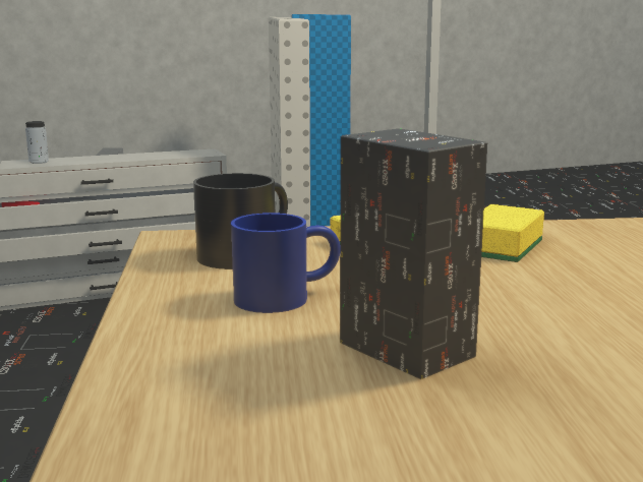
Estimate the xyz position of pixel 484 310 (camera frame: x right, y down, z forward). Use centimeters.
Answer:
(14.9, 6.4, 73.4)

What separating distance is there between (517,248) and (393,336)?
0.311 metres

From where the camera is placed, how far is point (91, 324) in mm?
2576

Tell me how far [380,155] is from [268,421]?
0.204m

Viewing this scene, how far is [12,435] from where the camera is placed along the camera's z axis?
1.912m

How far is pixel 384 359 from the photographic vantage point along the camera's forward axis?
2.049ft

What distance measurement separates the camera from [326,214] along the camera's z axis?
2978 millimetres

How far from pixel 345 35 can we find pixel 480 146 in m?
2.318

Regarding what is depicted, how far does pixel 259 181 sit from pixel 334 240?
172 mm

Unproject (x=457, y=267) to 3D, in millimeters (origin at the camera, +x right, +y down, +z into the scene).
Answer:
(101, 20, 596)

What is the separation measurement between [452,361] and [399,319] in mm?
55

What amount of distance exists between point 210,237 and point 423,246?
34.1cm

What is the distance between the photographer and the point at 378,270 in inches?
24.05

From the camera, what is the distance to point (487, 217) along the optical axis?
91.9cm

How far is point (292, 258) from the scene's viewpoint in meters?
0.726

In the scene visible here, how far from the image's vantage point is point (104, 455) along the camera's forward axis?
50.1 cm

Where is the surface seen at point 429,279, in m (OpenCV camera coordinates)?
(0.078, 0.027, 0.578)

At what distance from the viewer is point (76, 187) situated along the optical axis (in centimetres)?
267.7
